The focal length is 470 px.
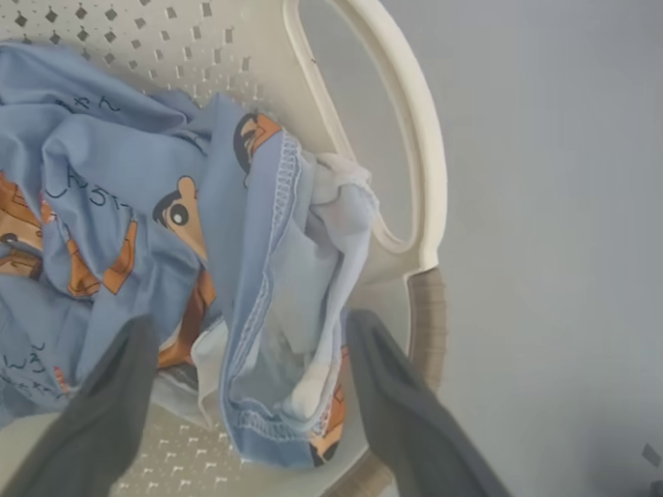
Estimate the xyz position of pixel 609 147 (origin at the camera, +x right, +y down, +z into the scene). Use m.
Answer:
(0.238, -0.087, 0.452)

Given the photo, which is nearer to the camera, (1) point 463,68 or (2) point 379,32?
(2) point 379,32

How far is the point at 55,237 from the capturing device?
0.652 ft

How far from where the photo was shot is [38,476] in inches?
2.42

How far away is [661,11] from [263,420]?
1.856ft

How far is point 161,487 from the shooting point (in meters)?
0.182

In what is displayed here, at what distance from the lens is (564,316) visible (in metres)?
0.411

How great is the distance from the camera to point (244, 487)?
0.164 m

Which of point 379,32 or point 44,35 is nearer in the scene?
point 379,32

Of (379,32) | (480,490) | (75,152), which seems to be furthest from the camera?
(75,152)

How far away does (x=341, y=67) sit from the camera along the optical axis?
1.133ft

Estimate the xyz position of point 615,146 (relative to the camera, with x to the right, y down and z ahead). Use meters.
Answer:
(0.245, -0.089, 0.455)

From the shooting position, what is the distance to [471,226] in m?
0.377

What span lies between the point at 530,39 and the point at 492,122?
3.45 inches

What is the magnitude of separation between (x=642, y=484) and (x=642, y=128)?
0.319 metres

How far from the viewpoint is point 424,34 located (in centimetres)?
37.3

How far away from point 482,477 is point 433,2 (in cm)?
38.3

